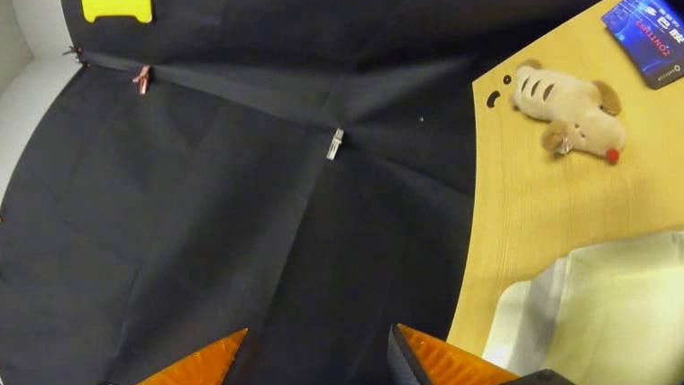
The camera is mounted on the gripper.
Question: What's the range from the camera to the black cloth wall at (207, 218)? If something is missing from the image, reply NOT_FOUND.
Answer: 768mm

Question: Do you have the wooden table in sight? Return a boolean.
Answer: true

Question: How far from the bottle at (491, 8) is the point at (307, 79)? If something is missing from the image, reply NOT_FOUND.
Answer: NOT_FOUND

